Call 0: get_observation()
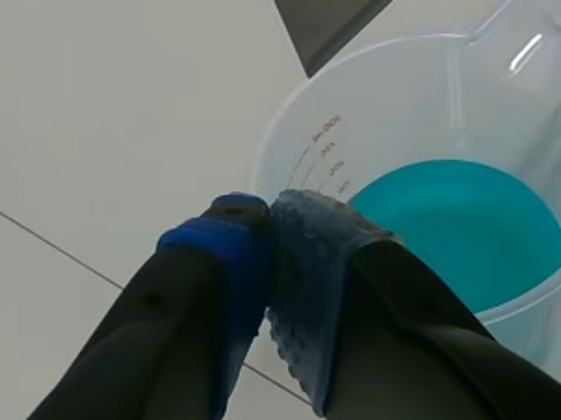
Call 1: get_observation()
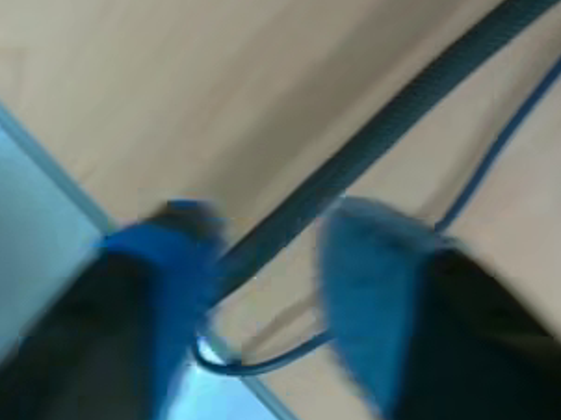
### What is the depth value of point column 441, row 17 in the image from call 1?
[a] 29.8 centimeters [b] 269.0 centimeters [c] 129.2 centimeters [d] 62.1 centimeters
a

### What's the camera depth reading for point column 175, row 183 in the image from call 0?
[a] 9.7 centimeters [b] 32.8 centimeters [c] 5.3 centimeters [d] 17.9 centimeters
b

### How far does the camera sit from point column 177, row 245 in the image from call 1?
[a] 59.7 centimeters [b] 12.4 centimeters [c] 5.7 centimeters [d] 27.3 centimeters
b

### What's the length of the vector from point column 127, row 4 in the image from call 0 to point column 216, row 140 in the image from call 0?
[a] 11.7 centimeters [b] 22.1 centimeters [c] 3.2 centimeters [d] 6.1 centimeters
a

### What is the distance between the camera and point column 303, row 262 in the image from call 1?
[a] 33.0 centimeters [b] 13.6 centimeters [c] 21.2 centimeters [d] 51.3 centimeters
a

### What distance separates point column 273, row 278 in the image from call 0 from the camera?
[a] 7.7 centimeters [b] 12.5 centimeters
b

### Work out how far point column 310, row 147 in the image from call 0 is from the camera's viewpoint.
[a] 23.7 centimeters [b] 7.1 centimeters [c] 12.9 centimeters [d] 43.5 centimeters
a

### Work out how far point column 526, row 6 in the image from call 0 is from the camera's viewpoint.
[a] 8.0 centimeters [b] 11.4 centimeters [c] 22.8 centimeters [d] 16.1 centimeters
c

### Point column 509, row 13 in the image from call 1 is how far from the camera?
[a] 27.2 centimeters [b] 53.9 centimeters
a

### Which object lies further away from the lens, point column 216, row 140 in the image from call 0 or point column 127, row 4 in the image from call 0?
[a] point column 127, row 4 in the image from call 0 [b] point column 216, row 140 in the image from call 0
a

